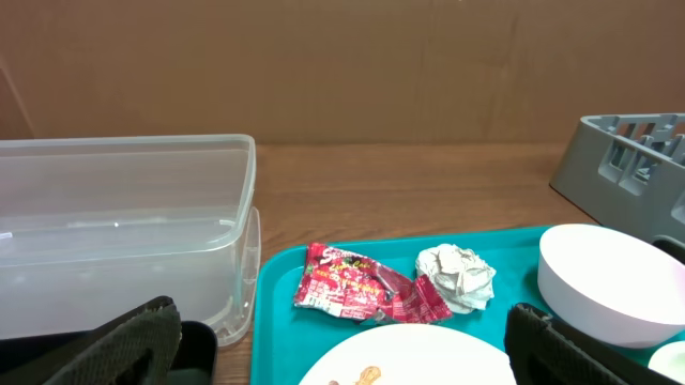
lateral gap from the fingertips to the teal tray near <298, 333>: 3.7 cm left
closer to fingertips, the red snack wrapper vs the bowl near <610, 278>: the red snack wrapper
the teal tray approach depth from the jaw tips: 13.3 cm
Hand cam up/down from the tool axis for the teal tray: down
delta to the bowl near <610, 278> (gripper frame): 22.0 cm right, 11.5 cm down and 15.3 cm forward
